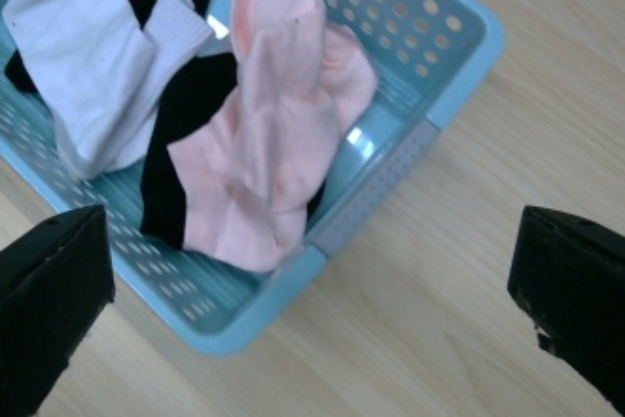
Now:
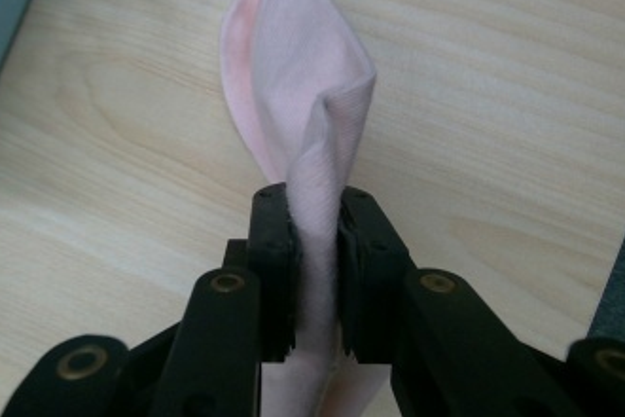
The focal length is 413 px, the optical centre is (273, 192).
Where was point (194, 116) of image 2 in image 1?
[420, 316]
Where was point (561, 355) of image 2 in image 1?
out of view
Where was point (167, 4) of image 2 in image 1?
[422, 239]
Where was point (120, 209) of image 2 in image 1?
[355, 359]
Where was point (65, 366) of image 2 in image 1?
on the gripper
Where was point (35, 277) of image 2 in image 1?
[283, 383]
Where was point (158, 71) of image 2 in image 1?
[405, 278]
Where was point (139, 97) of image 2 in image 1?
[388, 290]
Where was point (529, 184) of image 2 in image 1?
out of view
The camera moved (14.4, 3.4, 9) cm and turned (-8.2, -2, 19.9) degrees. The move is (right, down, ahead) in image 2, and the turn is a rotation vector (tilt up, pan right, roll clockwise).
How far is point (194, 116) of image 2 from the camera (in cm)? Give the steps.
In image 1: (420, 316)
Lens distortion: small
Without the rotation = (420, 316) rotated by (8.2, 2, -19.9) degrees = (456, 198)
Shift in x = 456 - 194 = 262 px
Pixels from centre = 456 - 273 = 183 px
Depth = (focal length · move right - pixels from centre · move ahead) / shift = (413 · 14.4 - 183 · 9) / 262 = (5947.2 - 1647) / 262 = 4300.2 / 262 = 16.4 cm
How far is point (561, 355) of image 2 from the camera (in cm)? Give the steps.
In image 1: out of view, so can't triangulate
Depth by eye ≈ 14.6 cm
